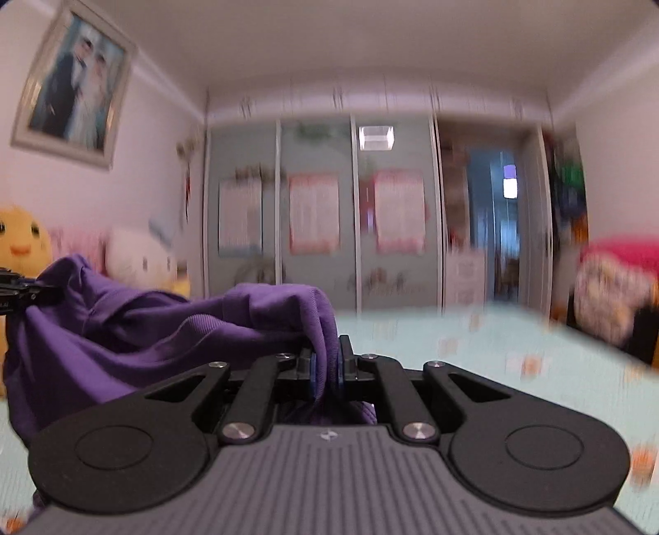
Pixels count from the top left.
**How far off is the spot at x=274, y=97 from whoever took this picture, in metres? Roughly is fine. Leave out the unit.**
2.36

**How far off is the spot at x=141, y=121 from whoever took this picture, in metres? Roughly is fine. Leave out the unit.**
1.58

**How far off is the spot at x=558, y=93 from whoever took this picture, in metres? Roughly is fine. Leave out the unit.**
1.83

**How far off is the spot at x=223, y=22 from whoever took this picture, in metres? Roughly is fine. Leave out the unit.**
1.54

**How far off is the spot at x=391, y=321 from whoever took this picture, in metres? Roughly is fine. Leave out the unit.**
1.47

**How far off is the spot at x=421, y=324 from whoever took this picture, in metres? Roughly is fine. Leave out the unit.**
1.39

